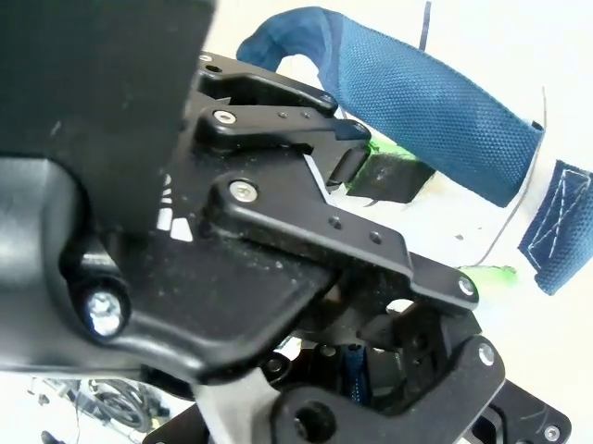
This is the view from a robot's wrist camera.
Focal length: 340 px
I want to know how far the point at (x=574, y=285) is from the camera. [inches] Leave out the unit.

12.3

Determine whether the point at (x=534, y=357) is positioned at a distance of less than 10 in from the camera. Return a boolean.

false

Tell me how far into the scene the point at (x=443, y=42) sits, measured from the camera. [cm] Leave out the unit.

26.0

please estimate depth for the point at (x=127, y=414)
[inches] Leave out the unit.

30.1

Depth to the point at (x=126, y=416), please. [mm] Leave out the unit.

768

